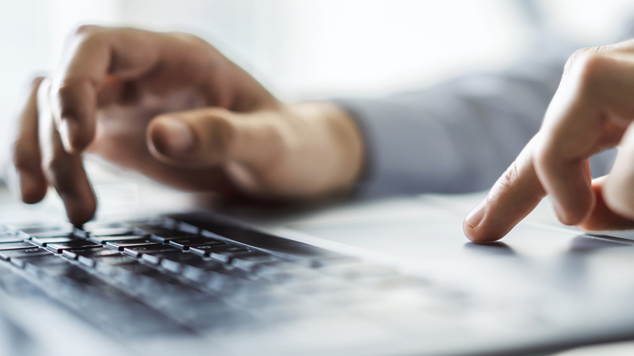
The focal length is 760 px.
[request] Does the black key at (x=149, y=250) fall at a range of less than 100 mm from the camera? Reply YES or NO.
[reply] NO
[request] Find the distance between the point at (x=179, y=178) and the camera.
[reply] About 15.1 in
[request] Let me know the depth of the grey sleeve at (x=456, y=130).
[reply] About 17.4 in
